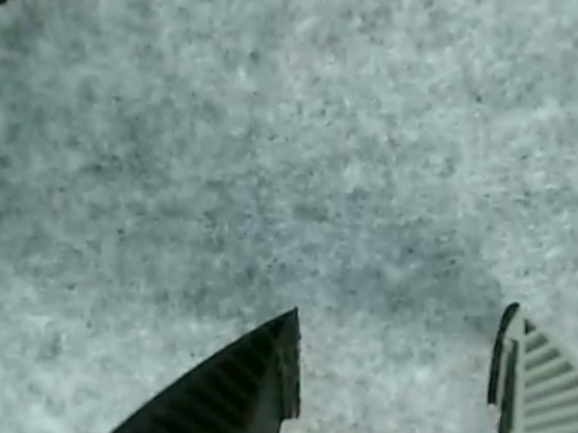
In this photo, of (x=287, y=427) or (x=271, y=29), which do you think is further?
(x=287, y=427)

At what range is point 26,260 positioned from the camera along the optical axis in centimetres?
12.8

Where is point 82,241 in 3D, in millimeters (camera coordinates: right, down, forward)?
(-37, 5, 126)

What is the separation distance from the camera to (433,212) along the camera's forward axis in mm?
117

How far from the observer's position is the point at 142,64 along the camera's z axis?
0.378 ft

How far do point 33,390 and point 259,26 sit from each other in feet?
0.27

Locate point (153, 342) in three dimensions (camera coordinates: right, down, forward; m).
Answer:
(-0.026, 0.024, 0.130)

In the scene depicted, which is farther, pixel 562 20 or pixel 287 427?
pixel 287 427

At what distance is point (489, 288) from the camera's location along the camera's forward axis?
12.0 centimetres

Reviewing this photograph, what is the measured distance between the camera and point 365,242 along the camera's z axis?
0.12 metres

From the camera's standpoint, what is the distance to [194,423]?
0.323 feet

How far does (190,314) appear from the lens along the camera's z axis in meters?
0.13

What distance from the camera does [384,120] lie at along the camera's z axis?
0.11 metres

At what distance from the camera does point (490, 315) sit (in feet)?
0.40

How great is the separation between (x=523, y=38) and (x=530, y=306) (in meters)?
0.05

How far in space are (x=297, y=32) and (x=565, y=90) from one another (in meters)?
0.04

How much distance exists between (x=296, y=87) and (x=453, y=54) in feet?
0.09

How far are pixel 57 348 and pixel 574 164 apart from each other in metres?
0.10

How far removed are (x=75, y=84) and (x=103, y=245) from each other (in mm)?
29

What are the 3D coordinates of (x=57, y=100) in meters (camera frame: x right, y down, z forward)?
(-0.039, -0.020, 0.119)
